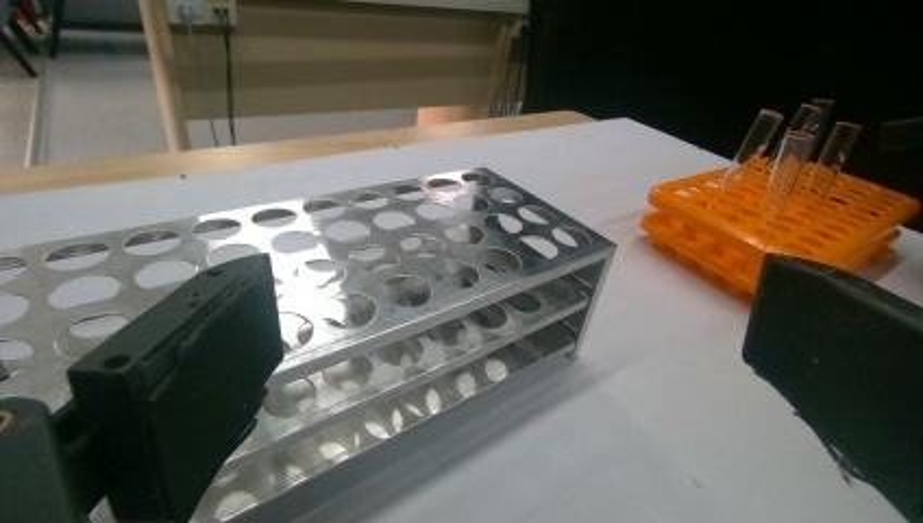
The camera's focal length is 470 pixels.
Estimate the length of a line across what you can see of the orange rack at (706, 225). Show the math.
True size ~ 20.2 cm
Opposite edges: (645, 229), (890, 240)
Size in pixels = sqrt((890 - 645)**2 + (240 - 229)**2) = 245 px
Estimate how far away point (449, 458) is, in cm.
20.3
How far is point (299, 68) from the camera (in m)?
1.54
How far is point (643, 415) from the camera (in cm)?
23.8
